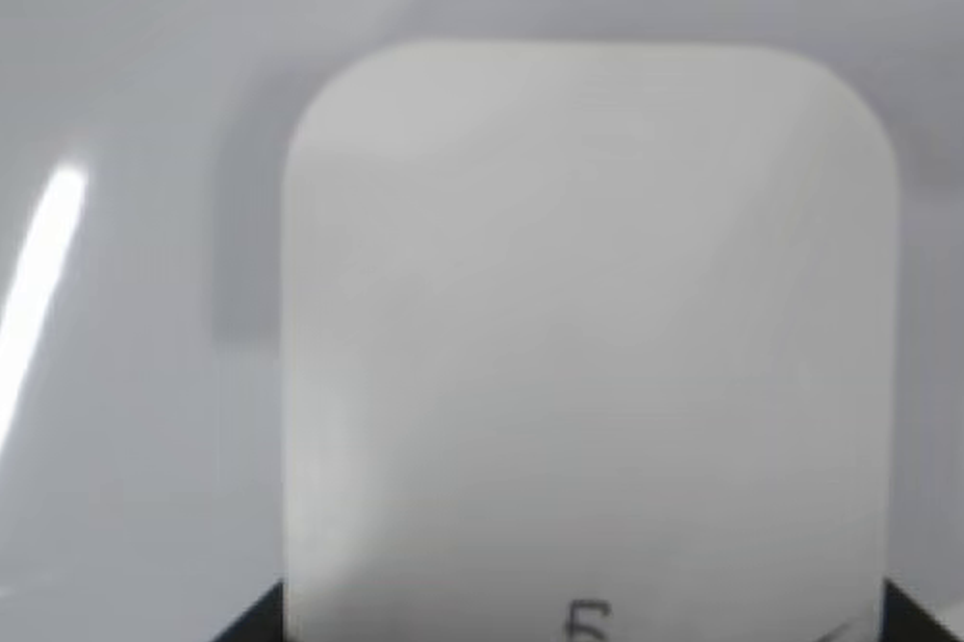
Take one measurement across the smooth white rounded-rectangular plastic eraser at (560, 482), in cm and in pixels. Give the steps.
Physical span ≈ 6.3 cm
Opposite edges: (285, 482), (887, 482)
Apparent span = 887 - 285 = 602 px
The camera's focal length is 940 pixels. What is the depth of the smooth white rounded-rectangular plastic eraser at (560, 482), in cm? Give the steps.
Distance from the camera = focal length · physical span / apparent span = 940 · 6.3 / 602 = 9.8 cm
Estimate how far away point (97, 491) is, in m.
0.14
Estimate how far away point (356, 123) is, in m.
0.10
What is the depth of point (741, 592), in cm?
9.9
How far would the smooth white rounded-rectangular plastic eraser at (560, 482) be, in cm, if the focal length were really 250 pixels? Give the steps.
Distance from the camera = focal length · physical span / apparent span = 250 · 6.3 / 602 = 2.6 cm
